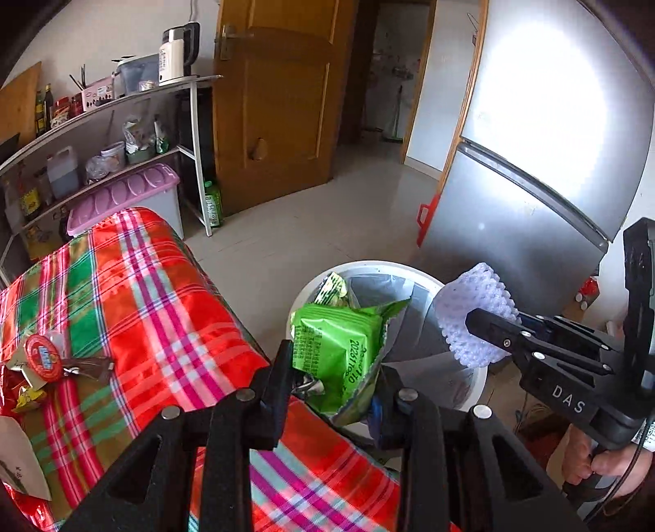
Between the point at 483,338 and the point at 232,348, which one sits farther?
the point at 232,348

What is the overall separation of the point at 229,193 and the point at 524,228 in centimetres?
121.5

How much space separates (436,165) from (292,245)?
1.821 metres

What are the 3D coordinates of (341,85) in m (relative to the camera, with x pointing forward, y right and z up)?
(1.147, 0.105, 1.148)

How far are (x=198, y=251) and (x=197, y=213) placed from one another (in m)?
0.239

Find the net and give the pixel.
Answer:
(456,303)

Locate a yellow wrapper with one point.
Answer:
[29, 399]

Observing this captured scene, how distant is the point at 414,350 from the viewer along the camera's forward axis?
1.294 ft

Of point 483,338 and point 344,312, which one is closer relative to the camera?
point 344,312

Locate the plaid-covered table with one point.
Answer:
(163, 307)

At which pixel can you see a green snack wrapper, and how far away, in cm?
[339, 351], 9.4 cm

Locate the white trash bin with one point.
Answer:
(310,286)

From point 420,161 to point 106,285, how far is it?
258.0cm

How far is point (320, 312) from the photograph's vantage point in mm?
101

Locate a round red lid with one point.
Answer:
(42,358)

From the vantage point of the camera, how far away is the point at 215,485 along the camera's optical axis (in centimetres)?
3.9

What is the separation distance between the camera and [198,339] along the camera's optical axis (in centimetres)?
18.4

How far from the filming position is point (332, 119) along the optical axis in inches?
50.70

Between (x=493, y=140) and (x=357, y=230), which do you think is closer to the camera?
(x=493, y=140)

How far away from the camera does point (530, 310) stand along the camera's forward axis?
1.664 ft

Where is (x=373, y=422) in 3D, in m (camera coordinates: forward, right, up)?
(0.079, 0.018, -0.051)

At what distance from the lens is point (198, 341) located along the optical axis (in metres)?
0.184

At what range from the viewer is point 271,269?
0.998 m
